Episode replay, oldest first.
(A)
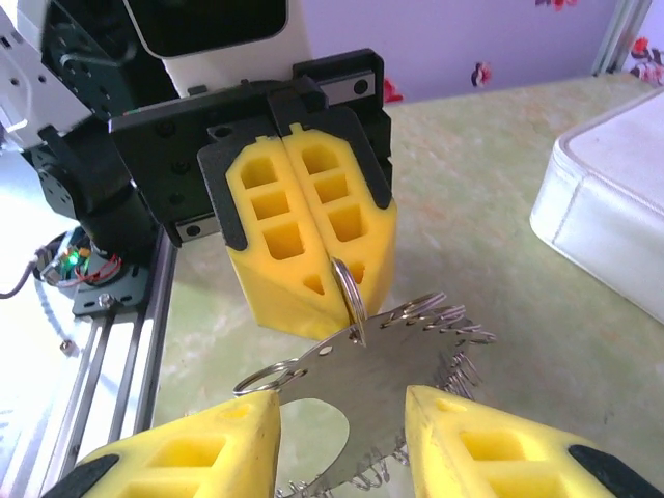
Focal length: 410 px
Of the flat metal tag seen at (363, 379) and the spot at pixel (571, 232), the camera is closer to the flat metal tag seen at (363, 379).
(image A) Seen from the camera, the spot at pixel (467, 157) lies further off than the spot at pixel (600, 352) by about 198 millimeters.
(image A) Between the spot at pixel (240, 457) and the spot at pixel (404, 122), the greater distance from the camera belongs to the spot at pixel (404, 122).
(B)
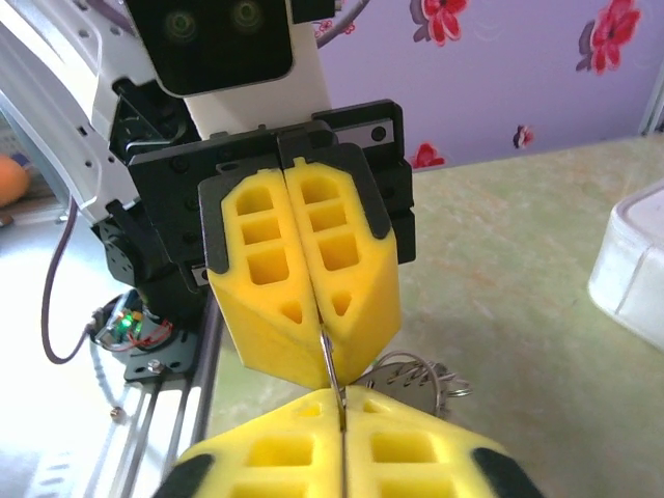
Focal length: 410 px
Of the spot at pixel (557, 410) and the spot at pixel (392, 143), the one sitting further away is the spot at pixel (557, 410).
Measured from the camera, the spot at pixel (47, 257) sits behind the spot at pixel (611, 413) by 280 millimeters.
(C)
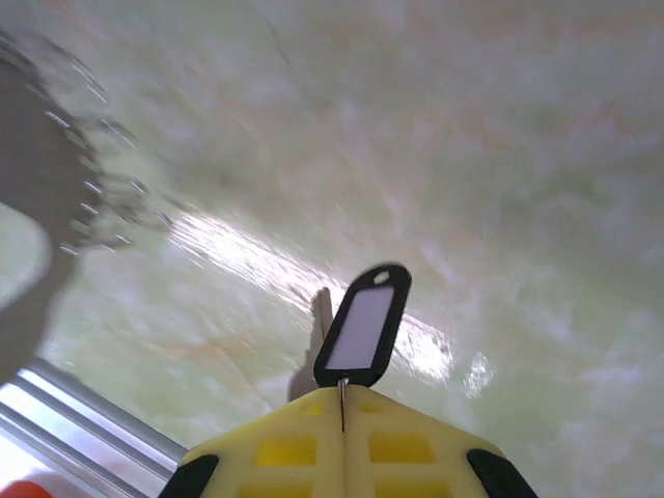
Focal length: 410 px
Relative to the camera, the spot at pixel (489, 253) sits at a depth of 168 millimeters.
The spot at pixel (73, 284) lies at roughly 228 millimeters from the camera.
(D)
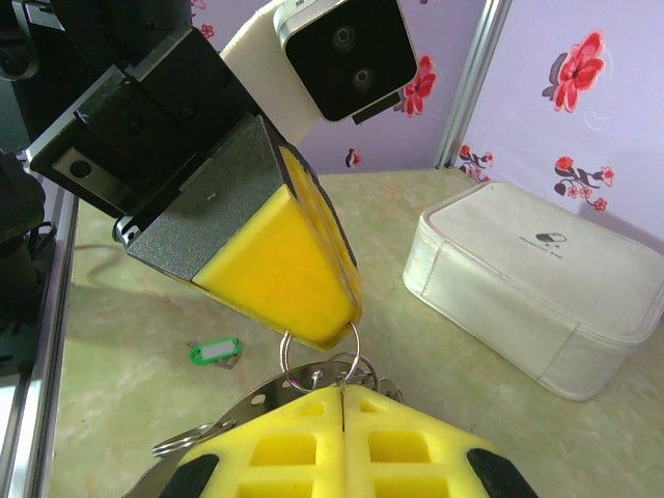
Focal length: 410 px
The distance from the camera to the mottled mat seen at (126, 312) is 414 millimeters.
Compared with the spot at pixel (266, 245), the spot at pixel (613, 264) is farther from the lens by 355 millimeters.
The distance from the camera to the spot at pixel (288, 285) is 104 millimeters.
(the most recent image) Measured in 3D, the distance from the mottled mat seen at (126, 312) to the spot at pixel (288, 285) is 375 millimeters.
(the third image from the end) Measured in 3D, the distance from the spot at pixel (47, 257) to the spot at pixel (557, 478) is 674 millimeters.
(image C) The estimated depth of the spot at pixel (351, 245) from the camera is 182 millimeters.
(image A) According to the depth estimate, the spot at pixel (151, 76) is 220 millimeters from the camera.
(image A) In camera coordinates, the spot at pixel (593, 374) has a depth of 311 millimeters.
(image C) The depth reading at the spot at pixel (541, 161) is 155 millimeters.
